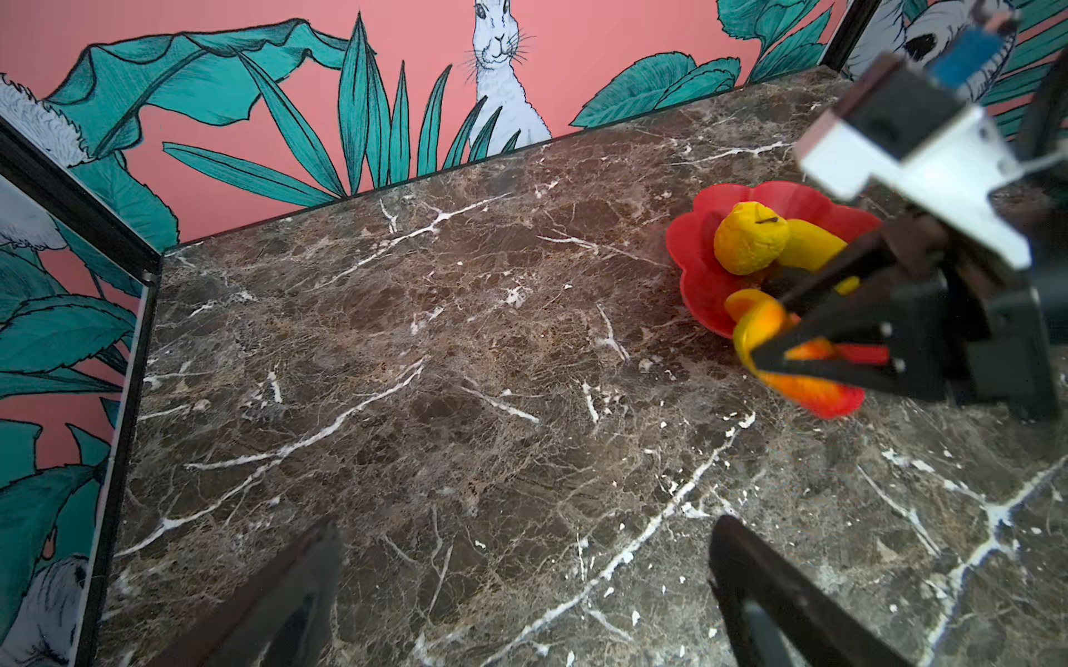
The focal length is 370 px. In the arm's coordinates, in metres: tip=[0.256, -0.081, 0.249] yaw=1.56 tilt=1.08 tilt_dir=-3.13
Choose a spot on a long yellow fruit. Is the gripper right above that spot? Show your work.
Long yellow fruit: pixel (815, 244)
Where the gripper would land: (536, 585)
Gap right in the image: about 0.294 m
Gap up in the image: about 0.267 m
Image right, in the arm's axes = (cos(yaw), sin(yaw)) = (cos(1.56), sin(1.56)) = (0.011, 1.000)
Image up, in the arm's axes = (-sin(yaw), cos(yaw)) = (-1.000, 0.011)
Move = gap right * image right + gap up * image up = 0.294 * (0.011, 1.000) + 0.267 * (-1.000, 0.011) = (-0.264, 0.297) m
Goal = tip + move = (0.256, -0.081) + (-0.264, 0.297) = (-0.008, 0.216) m
Length of the move = sqrt((-0.264)^2 + 0.297^2) = 0.397 m
Lined up (within 0.02 m)? 0.397 >= 0.02, so no
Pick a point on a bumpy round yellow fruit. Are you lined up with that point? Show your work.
Bumpy round yellow fruit: pixel (748, 243)
Where the gripper would land: (536, 585)
Gap right in the image: about 0.231 m
Gap up in the image: about 0.276 m
Image right, in the arm's axes = (cos(yaw), sin(yaw)) = (cos(1.56), sin(1.56)) = (0.011, 1.000)
Image up, in the arm's axes = (-sin(yaw), cos(yaw)) = (-1.000, 0.011)
Move = gap right * image right + gap up * image up = 0.231 * (0.011, 1.000) + 0.276 * (-1.000, 0.011) = (-0.273, 0.234) m
Goal = tip + move = (0.256, -0.081) + (-0.273, 0.234) = (-0.017, 0.153) m
Length of the move = sqrt((-0.273)^2 + 0.234^2) = 0.360 m
Lined up (within 0.02 m)? 0.360 >= 0.02, so no
